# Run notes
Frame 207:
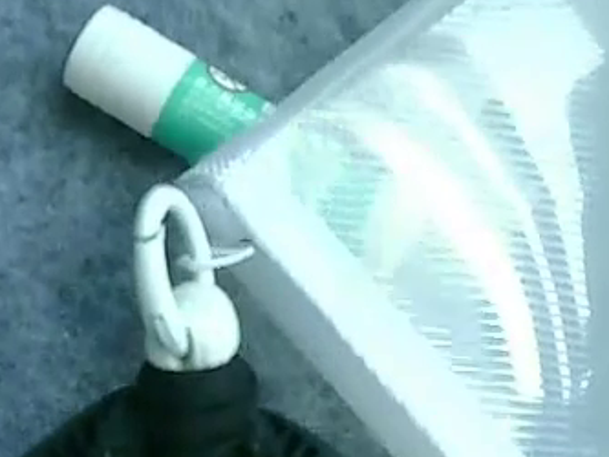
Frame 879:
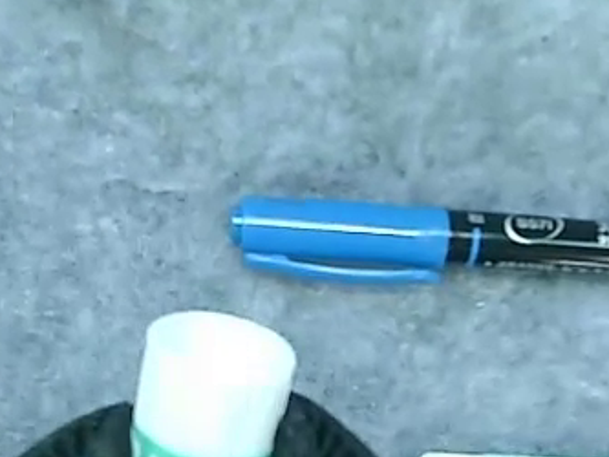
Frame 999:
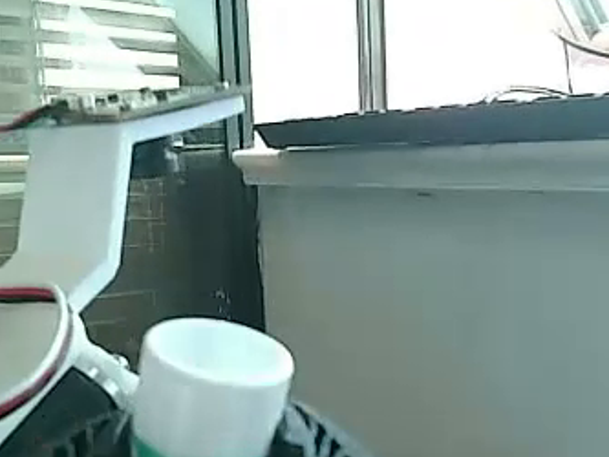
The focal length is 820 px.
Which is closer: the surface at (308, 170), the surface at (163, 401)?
It's the surface at (163, 401).

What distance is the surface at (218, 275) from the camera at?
Estimated at 739 millimetres.

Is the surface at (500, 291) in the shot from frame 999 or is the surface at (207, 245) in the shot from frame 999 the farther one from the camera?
The surface at (207, 245) in the shot from frame 999 is further.

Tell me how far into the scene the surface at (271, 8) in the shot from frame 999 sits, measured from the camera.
754 millimetres from the camera.

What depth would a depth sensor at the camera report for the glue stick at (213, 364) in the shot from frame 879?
116 millimetres from the camera.

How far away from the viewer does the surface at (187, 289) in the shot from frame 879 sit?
165 millimetres or so.

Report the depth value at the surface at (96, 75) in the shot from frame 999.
Roughly 695 millimetres from the viewpoint.

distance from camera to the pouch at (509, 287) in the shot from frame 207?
Its depth is about 188 millimetres.

